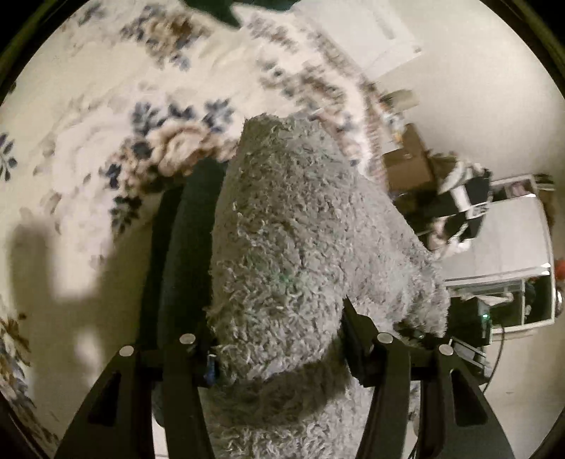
**Question:** Depth-wise, the surface at x=258, y=228 or the surface at x=212, y=62: which comes first?
**Answer:** The surface at x=258, y=228 is nearer.

**Question:** Depth estimate for the surface at x=120, y=203, please.
**Answer:** I'd say 290 millimetres.

**Question:** I'm trying to figure out if the surface at x=195, y=73 or the surface at x=263, y=54 is closer to the camera. Which?
**Answer:** The surface at x=195, y=73, by the look of it.

**Question:** What's the z-distance of the surface at x=328, y=410 from the camera?
**Answer:** The surface at x=328, y=410 sits about 85 millimetres away.

**Question:** Determine whether the surface at x=247, y=377 is located at a distance greater than 64 millimetres from the camera. True or false?
**Answer:** True

**Question:** Using depth, how far is the surface at x=195, y=73 from the surface at x=212, y=62?
**Answer:** Estimated: 91 millimetres.

**Question:** How far do you reckon the surface at x=120, y=203 is from the surface at x=258, y=228?
**Answer:** My estimate is 320 millimetres.

